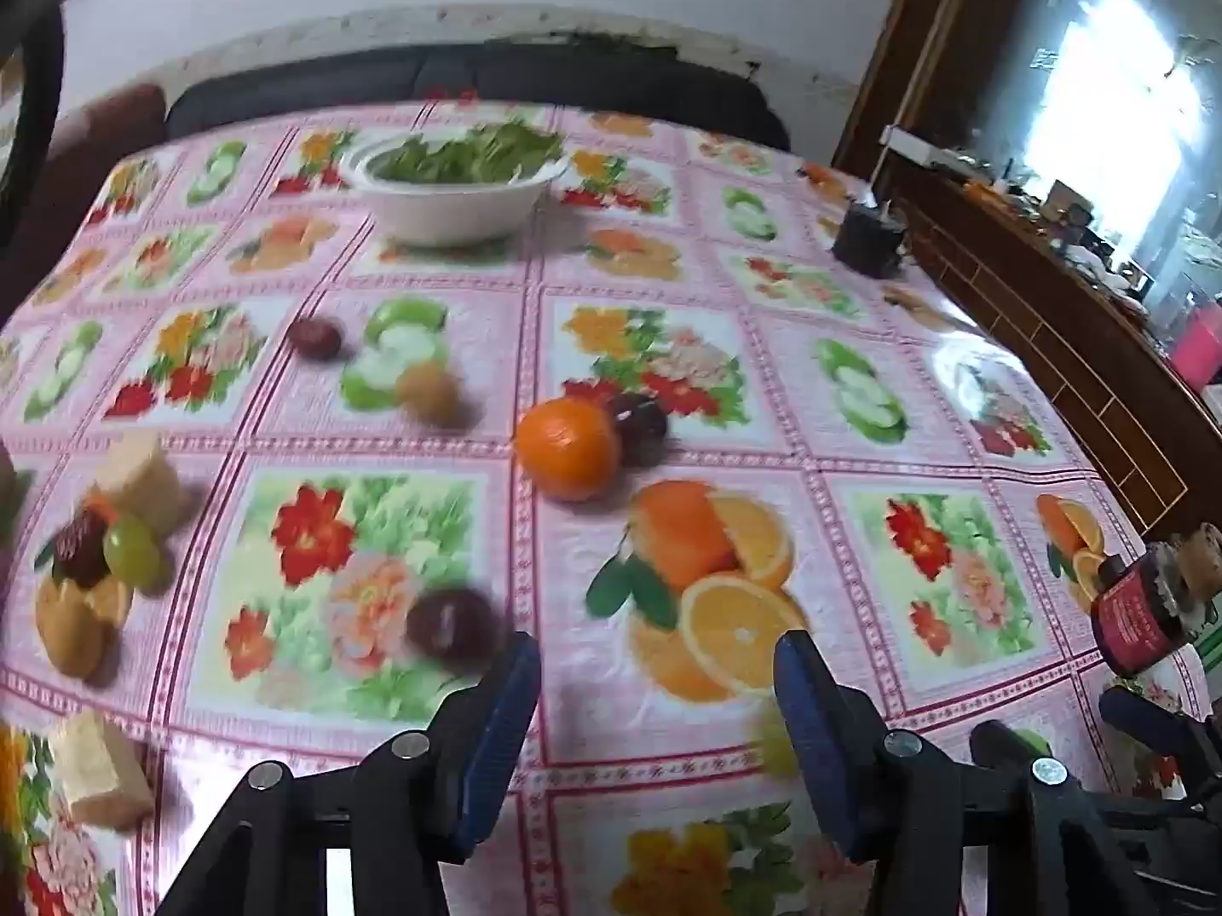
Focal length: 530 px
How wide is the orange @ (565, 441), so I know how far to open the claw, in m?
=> 0.033m wide.
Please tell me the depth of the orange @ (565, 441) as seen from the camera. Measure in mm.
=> It's roughly 170mm from the lens.
